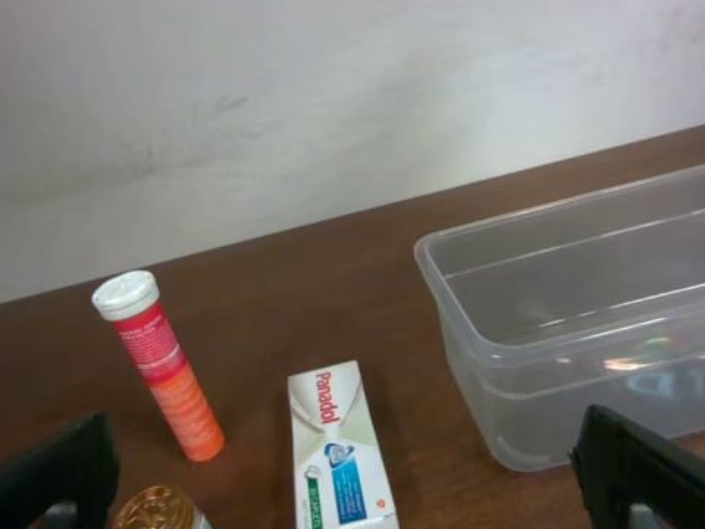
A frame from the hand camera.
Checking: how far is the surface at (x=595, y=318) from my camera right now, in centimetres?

About 36.0 cm

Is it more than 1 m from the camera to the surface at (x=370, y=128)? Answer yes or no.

No

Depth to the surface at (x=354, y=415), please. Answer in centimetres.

About 29.5 cm

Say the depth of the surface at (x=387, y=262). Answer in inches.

About 19.8 in

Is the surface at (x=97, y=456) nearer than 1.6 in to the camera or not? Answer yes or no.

No

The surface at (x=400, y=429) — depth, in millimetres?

About 310 mm

